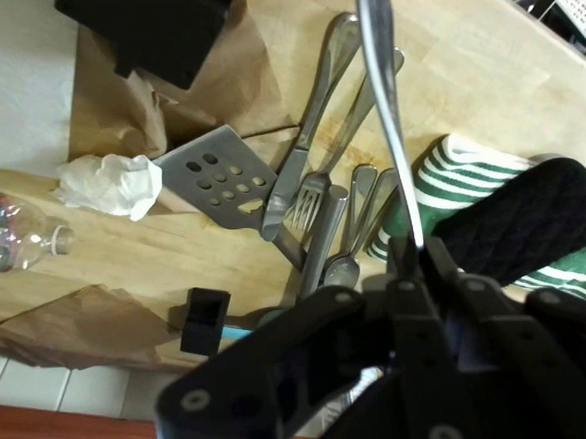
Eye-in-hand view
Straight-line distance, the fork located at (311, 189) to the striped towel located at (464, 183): 14.6 centimeters.
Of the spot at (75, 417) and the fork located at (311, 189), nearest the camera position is the fork located at (311, 189).
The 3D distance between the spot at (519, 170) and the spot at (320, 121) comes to 20.0 centimeters.
